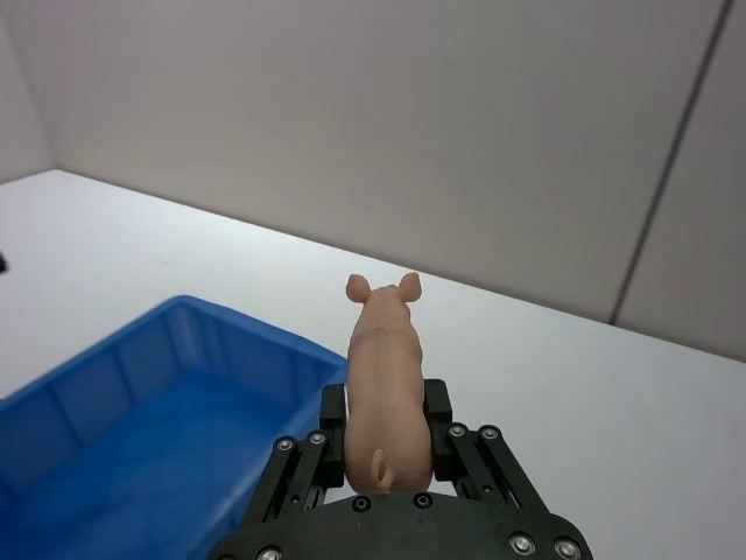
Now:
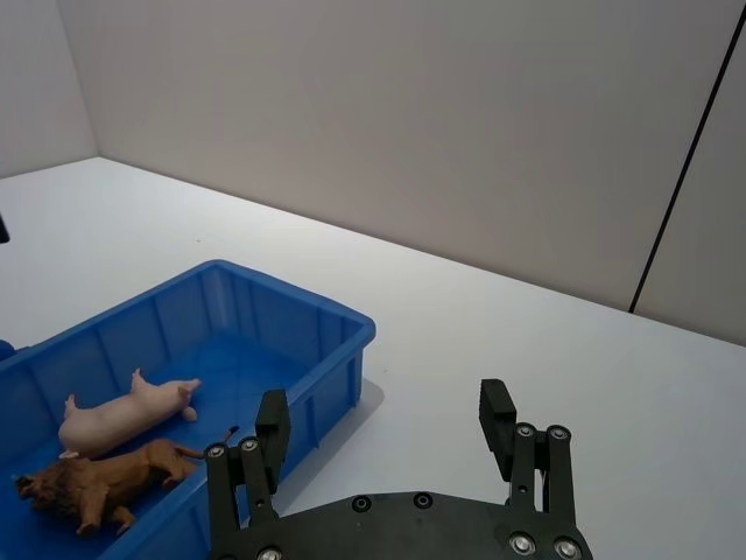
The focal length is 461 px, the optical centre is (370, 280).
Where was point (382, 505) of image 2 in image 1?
on the gripper
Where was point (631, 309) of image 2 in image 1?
[613, 321]
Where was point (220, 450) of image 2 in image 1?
on the gripper
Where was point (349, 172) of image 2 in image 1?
[320, 185]
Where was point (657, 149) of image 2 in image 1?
[635, 163]
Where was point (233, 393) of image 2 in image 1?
[206, 441]
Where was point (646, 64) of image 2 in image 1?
[622, 76]
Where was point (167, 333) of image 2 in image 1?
[131, 379]
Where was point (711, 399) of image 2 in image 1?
[696, 418]
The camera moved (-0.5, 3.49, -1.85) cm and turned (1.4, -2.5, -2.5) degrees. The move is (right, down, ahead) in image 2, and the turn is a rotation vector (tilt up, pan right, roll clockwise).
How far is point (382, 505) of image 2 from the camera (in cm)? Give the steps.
In image 1: it moves with the camera, so can't triangulate
Depth by eye ≈ 10.5 cm
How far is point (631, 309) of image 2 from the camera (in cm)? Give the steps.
In image 1: (613, 321)
Lens distortion: small
Corrected for the turn = (613, 321) rotated by (-1.4, 2.5, 2.5) degrees = (638, 345)
Shift in y = 345 − 309 = 36 px
Pixels from centre = 345 − 280 = 65 px
Depth = (focal length × move down − pixels from centre × move ahead) ÷ shift = (461 × 3.49 − 65 × (-1.85)) ÷ 36 = (1608.89 − (-120.25)) ÷ 36 = 1729.14 ÷ 36 = 48.0 cm
